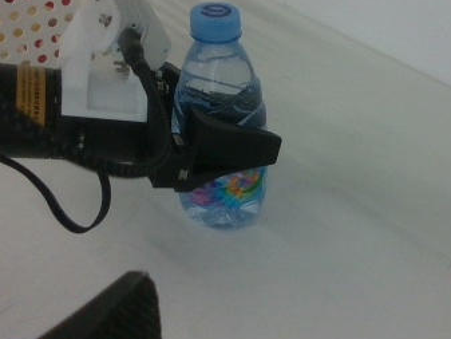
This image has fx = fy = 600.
In this wrist-cam shot, is the bottle located at (220, 82) on the left or the right side of the fingers?
Answer: Left for the bottle located at (220, 82).
After going 7.3 in forward, am I still short of the bottle located at (220, 82)? Yes or no?
Answer: yes
